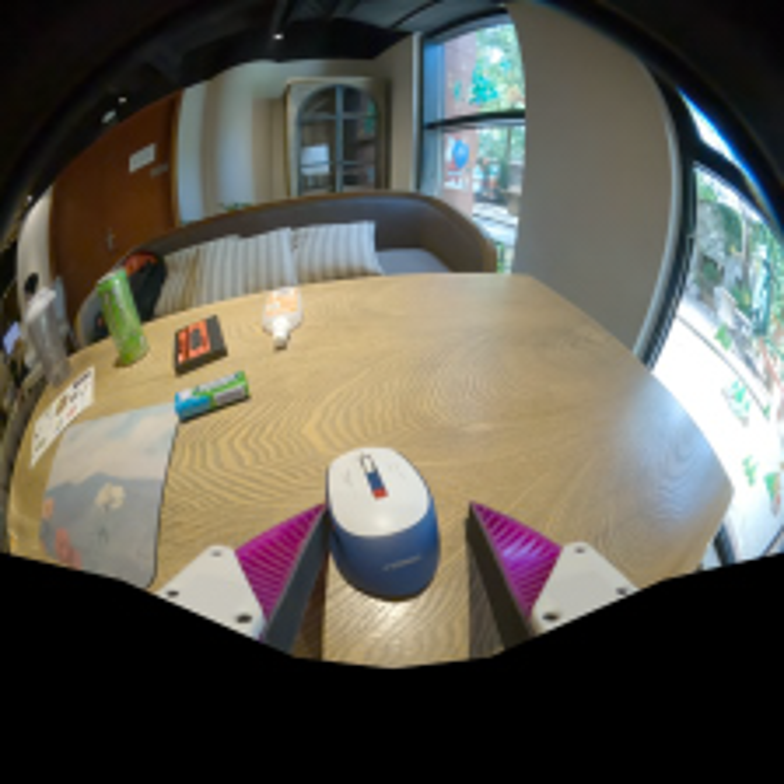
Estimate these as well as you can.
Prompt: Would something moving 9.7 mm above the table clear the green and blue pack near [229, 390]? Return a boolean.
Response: False

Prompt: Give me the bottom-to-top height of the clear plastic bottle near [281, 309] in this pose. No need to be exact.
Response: About 27 mm.

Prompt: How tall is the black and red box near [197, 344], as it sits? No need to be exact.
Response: About 16 mm.

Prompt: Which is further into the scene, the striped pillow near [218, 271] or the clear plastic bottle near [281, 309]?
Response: The striped pillow.

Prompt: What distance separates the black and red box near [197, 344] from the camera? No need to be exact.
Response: About 352 mm.

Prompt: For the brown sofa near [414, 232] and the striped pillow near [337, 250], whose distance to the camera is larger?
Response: The brown sofa.

